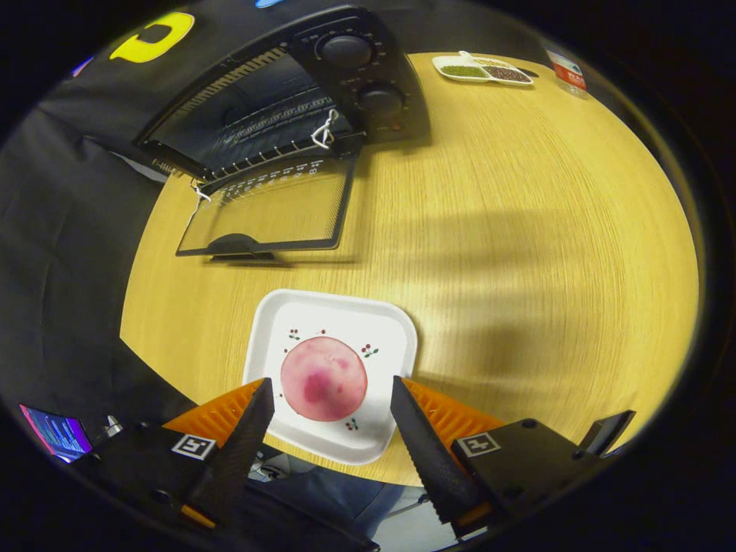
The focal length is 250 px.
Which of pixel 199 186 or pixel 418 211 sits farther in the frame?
pixel 199 186

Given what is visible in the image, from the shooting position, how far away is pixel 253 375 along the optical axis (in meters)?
0.213

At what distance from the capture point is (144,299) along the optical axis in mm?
399

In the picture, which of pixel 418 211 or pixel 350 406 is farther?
pixel 418 211

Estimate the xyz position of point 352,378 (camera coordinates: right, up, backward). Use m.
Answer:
(-0.011, -0.094, -0.188)

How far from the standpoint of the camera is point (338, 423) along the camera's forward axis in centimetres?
18.4

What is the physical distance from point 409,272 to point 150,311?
51.3 cm

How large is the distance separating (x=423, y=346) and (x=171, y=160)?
404 mm

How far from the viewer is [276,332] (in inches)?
9.04

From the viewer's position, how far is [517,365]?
0.523 ft

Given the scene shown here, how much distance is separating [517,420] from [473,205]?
0.209 m

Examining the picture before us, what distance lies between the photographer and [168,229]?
0.401 m

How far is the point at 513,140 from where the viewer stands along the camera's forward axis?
190 mm

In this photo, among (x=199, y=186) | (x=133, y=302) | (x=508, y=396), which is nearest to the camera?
(x=508, y=396)

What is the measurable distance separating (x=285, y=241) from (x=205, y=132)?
1.016 ft

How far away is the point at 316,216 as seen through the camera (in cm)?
19.9

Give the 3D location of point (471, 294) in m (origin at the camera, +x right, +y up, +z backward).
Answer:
(0.082, -0.016, -0.187)

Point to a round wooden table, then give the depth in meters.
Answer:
[530, 230], 0.177 meters
